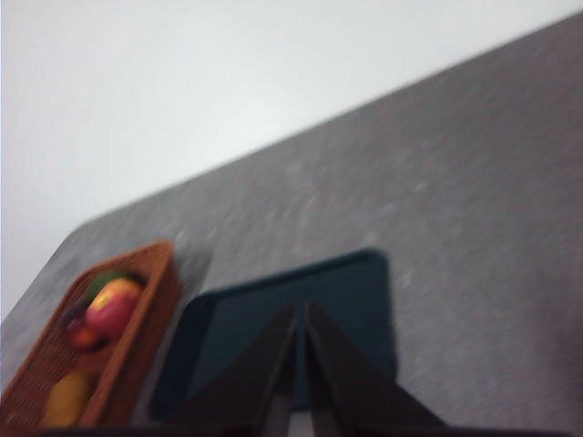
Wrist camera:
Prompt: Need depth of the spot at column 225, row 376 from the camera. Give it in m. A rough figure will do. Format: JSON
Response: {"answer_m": 0.08}

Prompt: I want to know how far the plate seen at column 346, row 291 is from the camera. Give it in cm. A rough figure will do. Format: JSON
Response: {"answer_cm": 42}

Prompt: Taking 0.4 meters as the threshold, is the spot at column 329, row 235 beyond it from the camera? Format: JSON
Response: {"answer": true}

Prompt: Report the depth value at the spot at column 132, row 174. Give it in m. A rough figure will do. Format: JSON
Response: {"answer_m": 0.90}

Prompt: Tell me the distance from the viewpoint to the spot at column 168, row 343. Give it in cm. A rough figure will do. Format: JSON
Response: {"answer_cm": 51}

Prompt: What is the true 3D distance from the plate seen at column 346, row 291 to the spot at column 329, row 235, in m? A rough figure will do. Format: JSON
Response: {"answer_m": 0.10}

